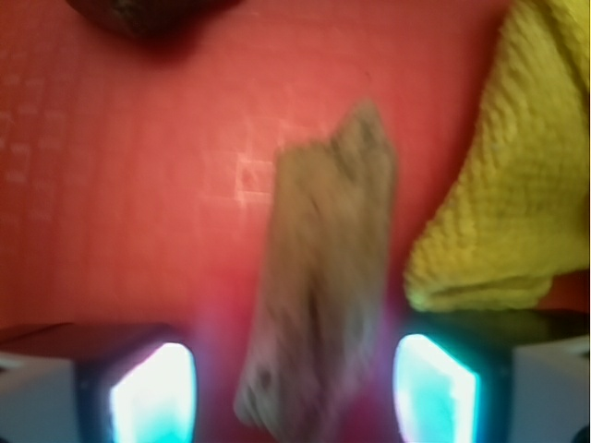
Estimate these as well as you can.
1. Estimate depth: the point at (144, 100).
roughly 83mm
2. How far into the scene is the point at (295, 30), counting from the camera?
roughly 84mm
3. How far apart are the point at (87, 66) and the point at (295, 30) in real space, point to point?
roughly 61mm
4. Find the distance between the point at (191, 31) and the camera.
roughly 84mm
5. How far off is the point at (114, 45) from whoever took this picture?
roughly 83mm
